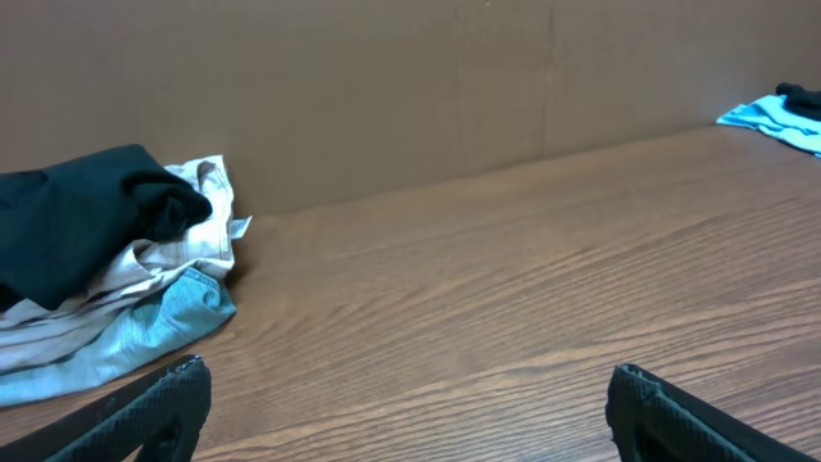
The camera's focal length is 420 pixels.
(1) The light blue garment near column 184, row 312 - right of the hand or not? (Y/N)
Solution: N
(2) How far forward of the tool tip is the light blue garment near column 184, row 312, along the tool axis? Tell me briefly.
Solution: About 219 millimetres.
(3) L/R offset to the black garment near column 100, row 200 from the tips? Tell me briefly.
Solution: About 245 millimetres left.
(4) how far in front of the tool tip is the black garment near column 100, row 200, along the approach
Tell me briefly.
Solution: 231 millimetres or so.
